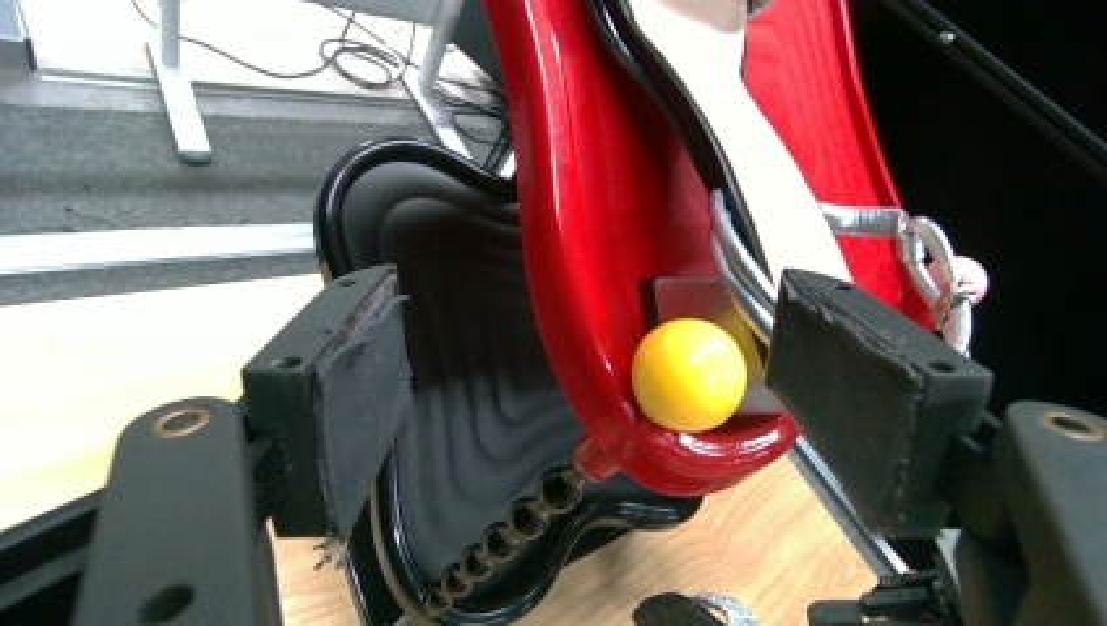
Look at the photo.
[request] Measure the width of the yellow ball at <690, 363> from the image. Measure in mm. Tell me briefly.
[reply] The real width of the yellow ball at <690, 363> is roughly 31 mm.
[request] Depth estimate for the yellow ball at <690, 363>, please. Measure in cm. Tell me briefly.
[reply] Along the camera's viewing axis, the yellow ball at <690, 363> is 15.3 cm out.
